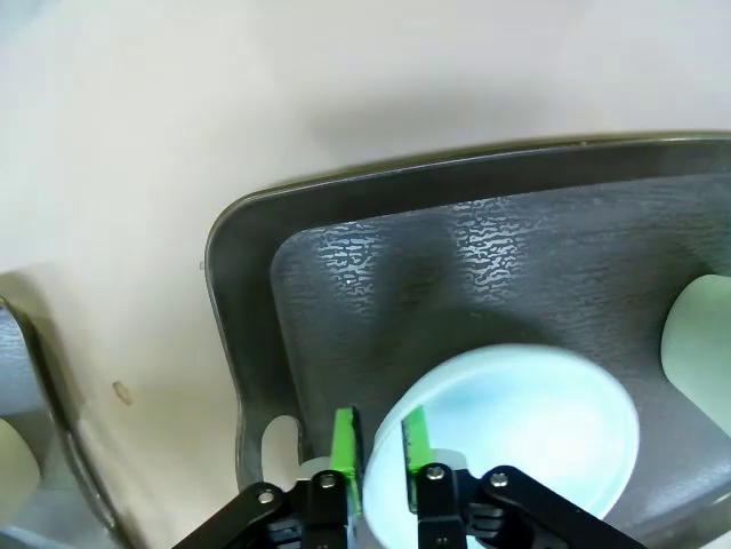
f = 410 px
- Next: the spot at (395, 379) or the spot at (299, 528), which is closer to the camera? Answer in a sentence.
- Checking the spot at (395, 379) against the spot at (299, 528), the one with less depth is the spot at (299, 528).
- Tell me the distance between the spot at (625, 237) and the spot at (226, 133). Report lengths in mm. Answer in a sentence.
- The segment joining the spot at (625, 237) and the spot at (226, 133) has a length of 186 mm.
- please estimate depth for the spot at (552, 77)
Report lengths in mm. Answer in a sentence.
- In camera coordinates, the spot at (552, 77) has a depth of 156 mm.
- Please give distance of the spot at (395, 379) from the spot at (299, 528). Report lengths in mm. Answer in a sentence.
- distance from the spot at (395, 379) to the spot at (299, 528) is roughly 93 mm
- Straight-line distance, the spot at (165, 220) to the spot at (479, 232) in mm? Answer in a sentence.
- The straight-line distance between the spot at (165, 220) and the spot at (479, 232) is 133 mm.
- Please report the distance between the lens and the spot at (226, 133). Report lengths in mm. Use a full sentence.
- The distance from the camera to the spot at (226, 133) comes out to 155 mm.
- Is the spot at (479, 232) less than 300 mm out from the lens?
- yes
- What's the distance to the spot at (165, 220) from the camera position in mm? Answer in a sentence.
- The z-distance from the camera to the spot at (165, 220) is 162 mm.
